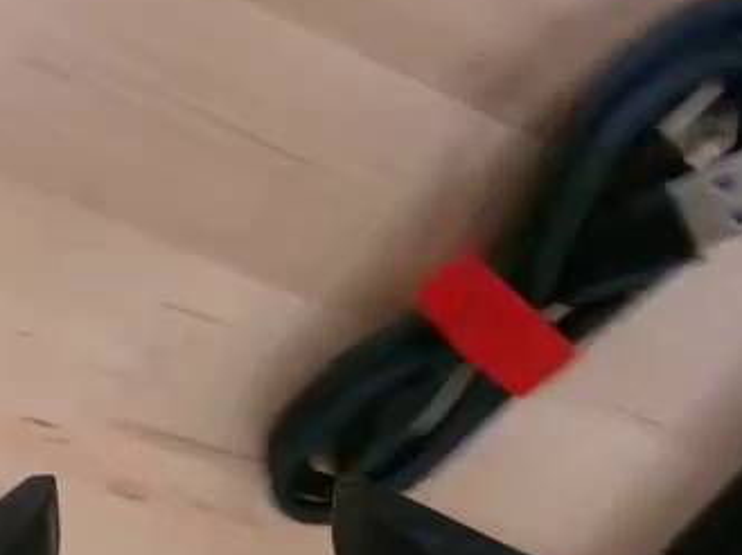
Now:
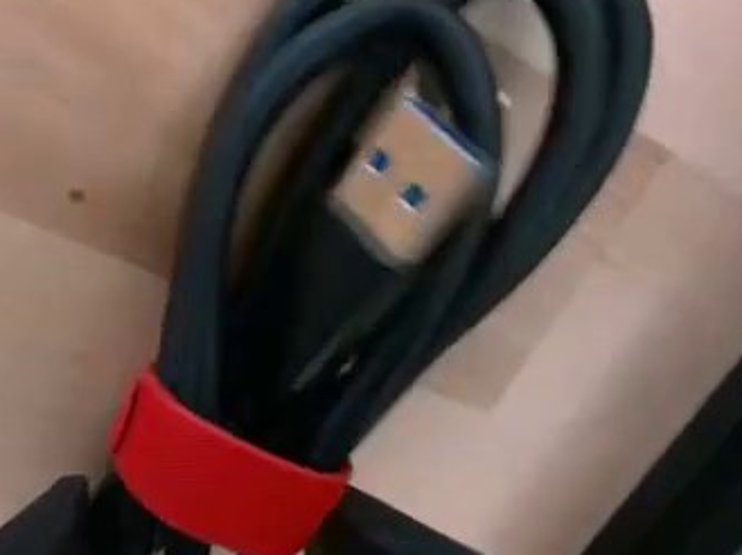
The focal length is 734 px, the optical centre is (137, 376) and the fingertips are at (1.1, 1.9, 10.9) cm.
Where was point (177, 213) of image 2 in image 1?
[548, 91]
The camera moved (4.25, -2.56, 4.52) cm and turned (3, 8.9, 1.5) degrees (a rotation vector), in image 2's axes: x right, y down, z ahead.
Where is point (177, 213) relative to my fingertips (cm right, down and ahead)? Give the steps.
Same point in image 1: (548, 91)
Lens distortion: small
Corrected for the turn = (548, 91) rotated by (-3, -8.9, -1.5) degrees = (397, 144)
Disparity in x = 397 - 177 = 220 px
Pixels from centre = 397 - 137 = 260 px
Depth = (focal length × move right - pixels from centre × move ahead) / disparity = (734 × 4.25 - 260 × 4.52) / 220 = (3119.5 - 1175.2) / 220 = 1944.3 / 220 = 8.8 cm
Right of the camera = (x - centre x) × depth / focal length = (177 - 137) × 8.8 / 734 = 0.5 cm
Down from the camera = (y - centre y) × depth / focal length = (213 - 376) × 8.8 / 734 = -2.0 cm
From the fingertips = (right, down, depth) - fingertips = (0.5, -2.0, 8.8) - (1.1, 1.9, 10.9) = (-0.6, -3.9, -2.1) cm
Between the fingers? no
